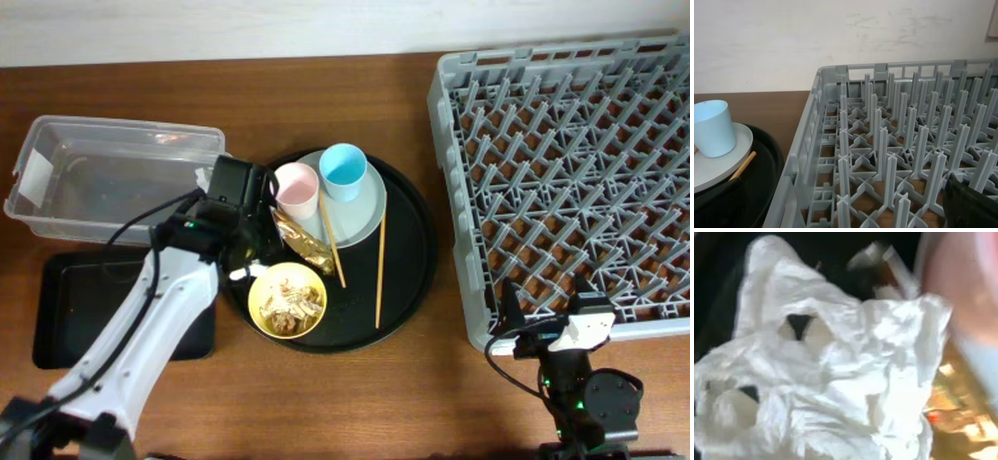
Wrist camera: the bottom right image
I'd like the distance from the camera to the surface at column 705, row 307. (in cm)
18.7 cm.
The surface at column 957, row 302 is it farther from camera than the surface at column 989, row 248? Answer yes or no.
Yes.
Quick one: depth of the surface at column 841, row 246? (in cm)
20.1 cm.
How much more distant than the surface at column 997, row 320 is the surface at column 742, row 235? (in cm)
5.1 cm.
